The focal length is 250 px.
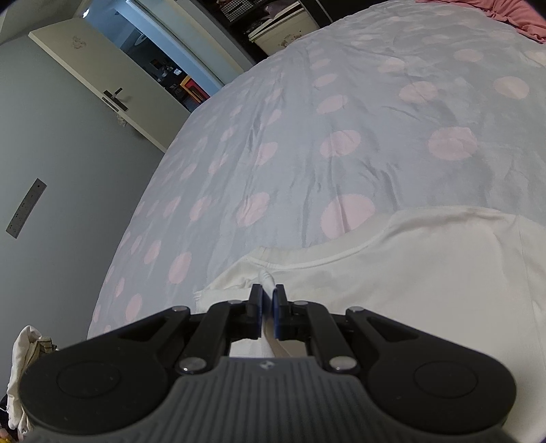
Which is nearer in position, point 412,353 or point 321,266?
point 412,353

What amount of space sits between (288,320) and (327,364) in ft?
0.128

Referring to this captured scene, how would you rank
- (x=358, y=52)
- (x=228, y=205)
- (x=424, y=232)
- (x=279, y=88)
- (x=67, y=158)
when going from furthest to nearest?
(x=67, y=158), (x=279, y=88), (x=358, y=52), (x=228, y=205), (x=424, y=232)

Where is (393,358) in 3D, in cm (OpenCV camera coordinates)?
(3.2, 3.3, 5.5)

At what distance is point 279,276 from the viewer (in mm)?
319

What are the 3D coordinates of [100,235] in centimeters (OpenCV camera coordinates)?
(-117.0, 4.2, 151.1)

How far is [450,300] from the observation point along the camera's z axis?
0.182 m

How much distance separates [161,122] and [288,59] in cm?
157.7

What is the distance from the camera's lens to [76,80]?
1.376 meters

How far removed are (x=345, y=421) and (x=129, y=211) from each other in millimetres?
2027

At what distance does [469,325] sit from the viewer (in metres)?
0.158

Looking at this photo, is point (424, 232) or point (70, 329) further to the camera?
point (70, 329)

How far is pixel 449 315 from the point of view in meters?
0.176

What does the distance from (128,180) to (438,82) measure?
2015 millimetres

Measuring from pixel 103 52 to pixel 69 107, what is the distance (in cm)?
72.1

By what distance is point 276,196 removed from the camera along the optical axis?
0.416 meters

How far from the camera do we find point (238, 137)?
0.665 meters

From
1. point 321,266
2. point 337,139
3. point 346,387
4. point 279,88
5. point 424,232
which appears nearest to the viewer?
point 346,387

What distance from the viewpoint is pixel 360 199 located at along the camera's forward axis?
31.0 centimetres

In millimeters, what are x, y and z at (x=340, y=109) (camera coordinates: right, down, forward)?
(141, -236, 450)

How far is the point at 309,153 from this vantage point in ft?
1.405

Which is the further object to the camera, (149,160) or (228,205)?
(149,160)

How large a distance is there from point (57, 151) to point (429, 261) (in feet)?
6.777
